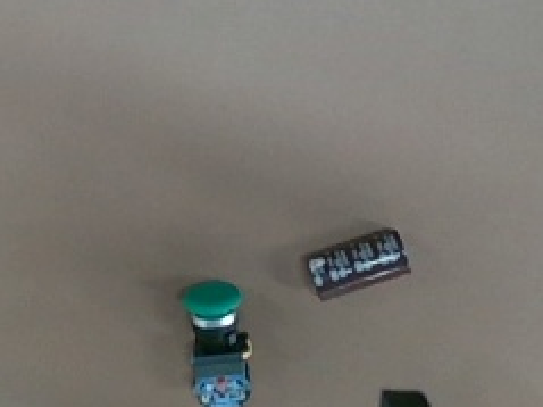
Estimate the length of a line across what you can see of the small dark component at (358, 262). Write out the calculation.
True size ≈ 6.2 cm
Opposite edges: (311, 279), (403, 248)
Size in pixels = √((403 - 311)² + (279 - 248)²) = 97 px
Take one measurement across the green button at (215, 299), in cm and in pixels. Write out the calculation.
True size ≈ 3.5 cm
Opposite edges: (187, 306), (240, 293)
Size in pixels = √((240 - 187)² + (306 - 293)²) = 55 px
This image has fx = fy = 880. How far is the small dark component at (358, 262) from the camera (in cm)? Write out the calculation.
Distance = focal length × true size / size in pixels = 880 × 6.2 / 97 = 56.2 cm
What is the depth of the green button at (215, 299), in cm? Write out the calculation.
Distance = focal length × true size / size in pixels = 880 × 3.5 / 55 = 56.0 cm
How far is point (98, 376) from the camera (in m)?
0.601
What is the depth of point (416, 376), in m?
0.592
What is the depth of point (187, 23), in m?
0.562
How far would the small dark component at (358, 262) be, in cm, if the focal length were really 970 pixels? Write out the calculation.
Distance = focal length × true size / size in pixels = 970 × 6.2 / 97 = 62.0 cm
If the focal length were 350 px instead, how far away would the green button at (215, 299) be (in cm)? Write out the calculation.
Distance = focal length × true size / size in pixels = 350 × 3.5 / 55 = 22.3 cm
